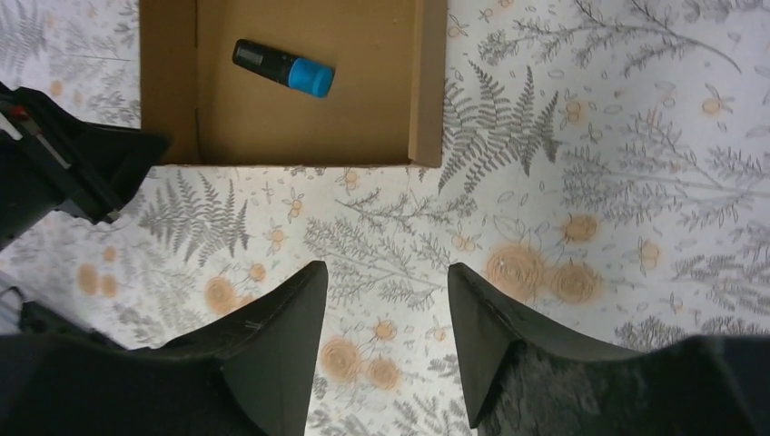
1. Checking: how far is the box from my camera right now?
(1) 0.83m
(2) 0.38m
2
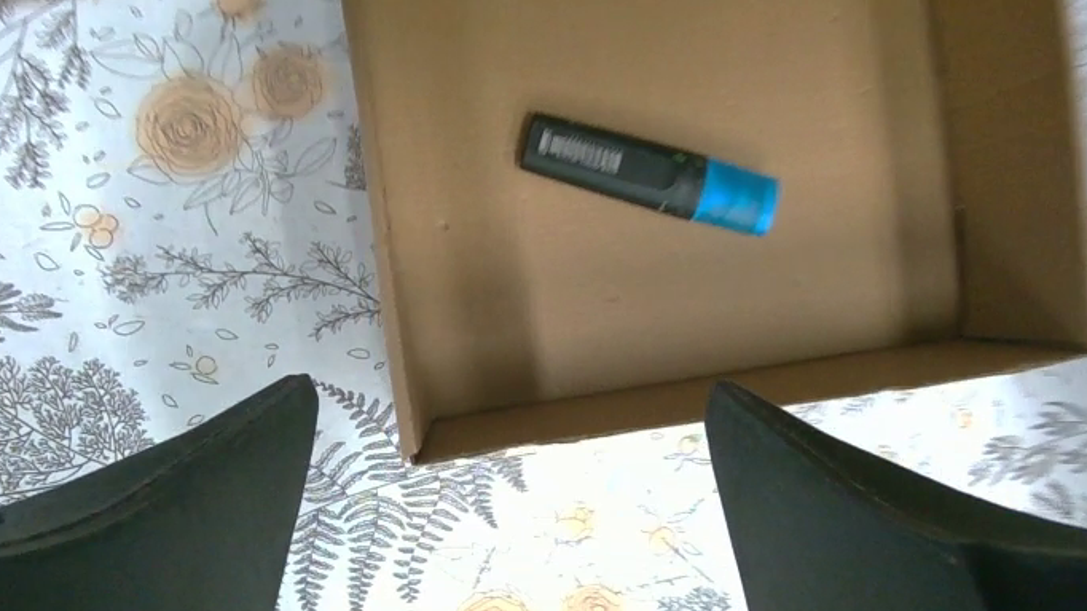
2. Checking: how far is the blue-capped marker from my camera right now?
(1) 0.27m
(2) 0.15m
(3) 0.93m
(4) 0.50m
1
